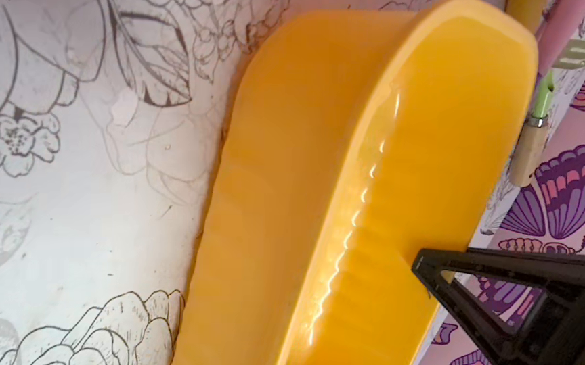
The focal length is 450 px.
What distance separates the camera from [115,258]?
0.168 m

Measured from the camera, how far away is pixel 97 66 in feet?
0.448

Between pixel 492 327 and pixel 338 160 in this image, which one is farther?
pixel 492 327

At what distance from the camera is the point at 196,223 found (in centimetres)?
20.1

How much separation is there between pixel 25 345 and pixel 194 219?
3.35 inches

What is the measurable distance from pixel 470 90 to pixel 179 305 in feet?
0.563

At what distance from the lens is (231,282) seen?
182 millimetres

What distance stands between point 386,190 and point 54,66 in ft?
0.693

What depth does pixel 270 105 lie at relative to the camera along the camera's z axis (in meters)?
0.172

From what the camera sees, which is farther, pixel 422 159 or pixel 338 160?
pixel 422 159

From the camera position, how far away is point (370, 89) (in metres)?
0.144

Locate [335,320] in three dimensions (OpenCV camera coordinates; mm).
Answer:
(26, 88, 315)

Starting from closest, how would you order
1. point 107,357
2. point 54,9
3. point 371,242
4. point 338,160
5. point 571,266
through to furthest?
1. point 54,9
2. point 338,160
3. point 107,357
4. point 571,266
5. point 371,242

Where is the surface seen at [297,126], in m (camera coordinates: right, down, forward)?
(0.000, -0.017, 0.160)

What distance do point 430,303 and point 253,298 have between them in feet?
0.508

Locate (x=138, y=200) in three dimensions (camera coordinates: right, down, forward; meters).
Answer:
(-0.060, 0.006, 0.168)

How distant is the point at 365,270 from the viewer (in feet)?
0.998

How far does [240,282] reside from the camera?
0.177 m

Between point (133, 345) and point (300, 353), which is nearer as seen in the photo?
point (133, 345)

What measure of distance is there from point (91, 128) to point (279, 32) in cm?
8.3

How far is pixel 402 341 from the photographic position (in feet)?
0.987

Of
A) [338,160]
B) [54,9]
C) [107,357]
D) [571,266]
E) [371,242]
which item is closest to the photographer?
[54,9]

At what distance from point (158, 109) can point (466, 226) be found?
190 mm
